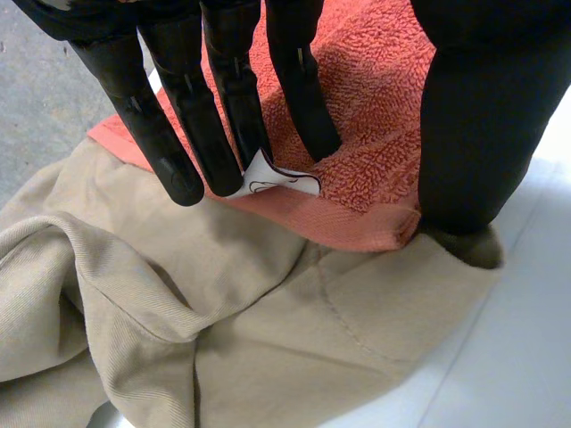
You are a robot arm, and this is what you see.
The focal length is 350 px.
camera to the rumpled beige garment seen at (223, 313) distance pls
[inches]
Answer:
It's roughly 5.0 inches from the lens.
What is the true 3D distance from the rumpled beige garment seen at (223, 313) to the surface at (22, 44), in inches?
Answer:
About 19.4 inches apart.
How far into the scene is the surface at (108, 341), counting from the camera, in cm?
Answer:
About 13.3 centimeters.
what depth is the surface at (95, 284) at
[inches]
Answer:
It's about 5.2 inches away.
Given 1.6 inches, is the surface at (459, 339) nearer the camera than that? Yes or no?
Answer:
No
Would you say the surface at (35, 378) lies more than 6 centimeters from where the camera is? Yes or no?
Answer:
Yes
